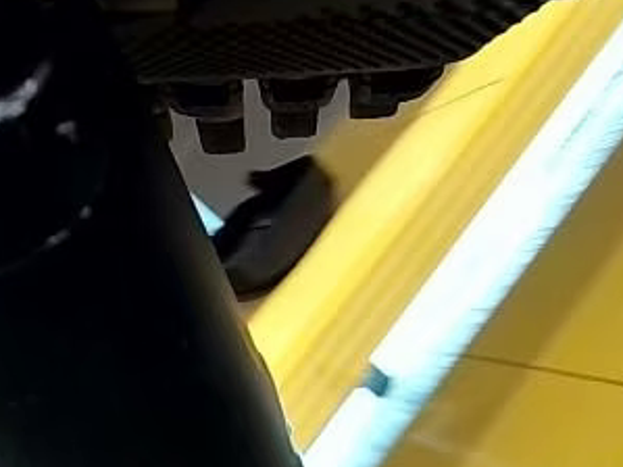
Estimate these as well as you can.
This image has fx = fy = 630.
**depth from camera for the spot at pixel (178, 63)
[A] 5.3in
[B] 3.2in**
B

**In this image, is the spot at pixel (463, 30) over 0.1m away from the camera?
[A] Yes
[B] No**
B

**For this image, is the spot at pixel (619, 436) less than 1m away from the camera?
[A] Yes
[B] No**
A

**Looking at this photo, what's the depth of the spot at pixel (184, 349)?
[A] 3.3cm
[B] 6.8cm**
B

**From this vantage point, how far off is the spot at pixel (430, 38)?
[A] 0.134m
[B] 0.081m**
B

